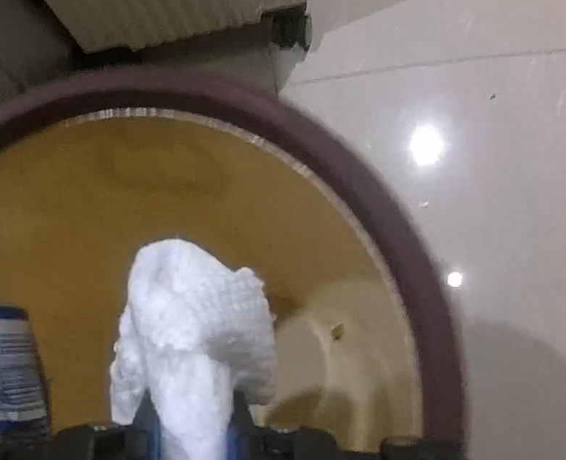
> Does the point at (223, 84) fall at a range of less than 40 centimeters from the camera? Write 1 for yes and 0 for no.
1
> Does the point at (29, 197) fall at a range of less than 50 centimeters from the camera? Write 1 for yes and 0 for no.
1
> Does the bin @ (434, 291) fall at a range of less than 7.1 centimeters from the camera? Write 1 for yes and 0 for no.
0
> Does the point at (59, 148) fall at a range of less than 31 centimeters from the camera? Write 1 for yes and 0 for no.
1
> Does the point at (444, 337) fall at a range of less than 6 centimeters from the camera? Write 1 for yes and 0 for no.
0
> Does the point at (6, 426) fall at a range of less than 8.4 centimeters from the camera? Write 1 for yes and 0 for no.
0
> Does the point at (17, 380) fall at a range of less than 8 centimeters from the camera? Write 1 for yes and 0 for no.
0
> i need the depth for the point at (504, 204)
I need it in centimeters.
67.5 centimeters
